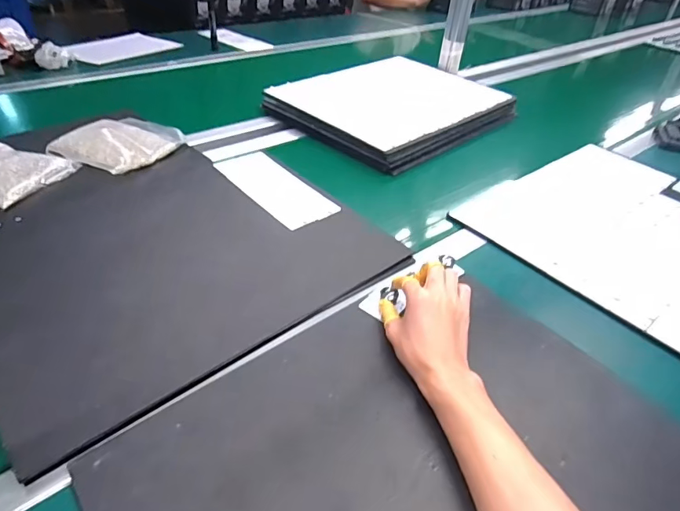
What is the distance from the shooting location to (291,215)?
0.68m

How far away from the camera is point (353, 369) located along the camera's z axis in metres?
0.48

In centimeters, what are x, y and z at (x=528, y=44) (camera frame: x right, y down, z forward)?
(85.2, -95.2, 207.1)

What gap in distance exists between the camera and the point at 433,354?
1.482ft

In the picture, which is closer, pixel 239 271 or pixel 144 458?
pixel 144 458

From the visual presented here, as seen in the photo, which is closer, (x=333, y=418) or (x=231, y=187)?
(x=333, y=418)

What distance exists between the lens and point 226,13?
2.38 meters

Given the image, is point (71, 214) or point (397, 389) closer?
point (397, 389)

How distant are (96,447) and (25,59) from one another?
1.11 meters

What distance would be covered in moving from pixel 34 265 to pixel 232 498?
15.44 inches

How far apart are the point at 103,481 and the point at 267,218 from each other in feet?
1.28

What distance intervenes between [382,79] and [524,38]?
4.333 feet

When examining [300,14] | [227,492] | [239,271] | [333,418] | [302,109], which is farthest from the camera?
[300,14]

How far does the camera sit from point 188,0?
89.64 inches

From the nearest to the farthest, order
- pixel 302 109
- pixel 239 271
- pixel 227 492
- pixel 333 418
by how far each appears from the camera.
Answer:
pixel 227 492 < pixel 333 418 < pixel 239 271 < pixel 302 109

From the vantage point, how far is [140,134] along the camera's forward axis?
0.82 metres

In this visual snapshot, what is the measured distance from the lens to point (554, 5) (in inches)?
85.95

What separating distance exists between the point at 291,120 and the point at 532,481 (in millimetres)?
782

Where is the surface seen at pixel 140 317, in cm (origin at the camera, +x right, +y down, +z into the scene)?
(-23.0, 7.1, 52.9)

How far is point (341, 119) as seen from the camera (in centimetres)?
91.6

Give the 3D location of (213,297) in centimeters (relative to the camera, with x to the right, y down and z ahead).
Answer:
(-15.5, 5.2, 56.6)

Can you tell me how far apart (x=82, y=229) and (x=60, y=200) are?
0.09 metres

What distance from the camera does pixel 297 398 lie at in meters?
0.46
